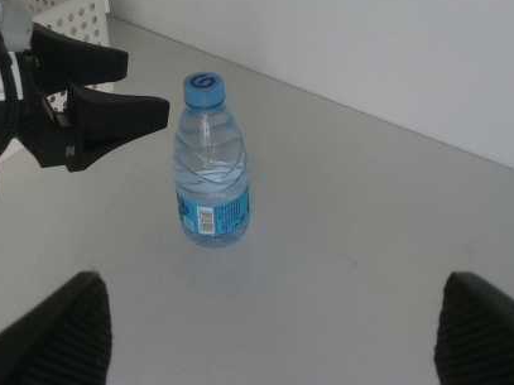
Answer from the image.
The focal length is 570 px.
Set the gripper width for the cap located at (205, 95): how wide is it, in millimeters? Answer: 31 millimeters
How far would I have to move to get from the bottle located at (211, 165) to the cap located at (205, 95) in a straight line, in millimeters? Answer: 61 millimeters
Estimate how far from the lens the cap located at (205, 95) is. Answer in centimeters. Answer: 43.2 centimeters
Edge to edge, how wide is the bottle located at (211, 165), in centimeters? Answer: 6.1 centimeters
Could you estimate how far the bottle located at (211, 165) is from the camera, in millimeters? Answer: 461 millimeters
